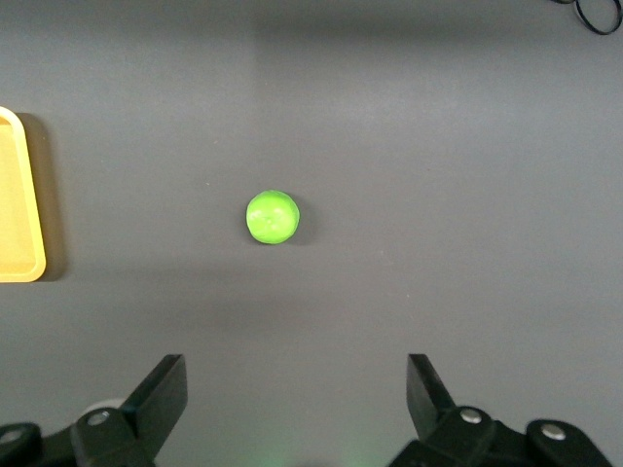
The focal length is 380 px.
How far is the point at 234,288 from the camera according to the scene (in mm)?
607

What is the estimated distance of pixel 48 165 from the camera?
57.0 centimetres

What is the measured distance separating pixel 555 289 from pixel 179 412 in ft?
2.09

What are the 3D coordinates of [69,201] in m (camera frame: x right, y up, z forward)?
(-0.380, 0.052, 0.580)

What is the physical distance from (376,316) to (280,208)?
0.808 feet

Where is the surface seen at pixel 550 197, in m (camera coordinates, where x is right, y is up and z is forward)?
(0.363, 0.058, 0.574)

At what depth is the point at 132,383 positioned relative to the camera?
2.109 ft

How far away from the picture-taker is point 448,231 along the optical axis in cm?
58.6

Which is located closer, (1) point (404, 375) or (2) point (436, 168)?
(2) point (436, 168)

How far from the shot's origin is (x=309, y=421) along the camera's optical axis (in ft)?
2.15

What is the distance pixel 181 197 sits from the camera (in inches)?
22.76

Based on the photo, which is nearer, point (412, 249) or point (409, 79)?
point (409, 79)

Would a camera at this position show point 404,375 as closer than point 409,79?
No

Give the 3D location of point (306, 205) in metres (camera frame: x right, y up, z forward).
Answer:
(-0.012, 0.045, 0.579)

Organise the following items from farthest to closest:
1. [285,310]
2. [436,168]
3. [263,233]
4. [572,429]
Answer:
[285,310]
[436,168]
[263,233]
[572,429]

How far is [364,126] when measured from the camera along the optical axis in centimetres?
55.5

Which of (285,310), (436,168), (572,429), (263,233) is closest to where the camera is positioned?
(572,429)

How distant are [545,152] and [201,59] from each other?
1.723ft

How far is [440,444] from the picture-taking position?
0.299ft

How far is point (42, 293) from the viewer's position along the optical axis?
2.006 feet

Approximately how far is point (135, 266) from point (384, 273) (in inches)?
15.63

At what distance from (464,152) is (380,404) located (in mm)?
439

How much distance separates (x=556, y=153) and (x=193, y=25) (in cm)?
56.4
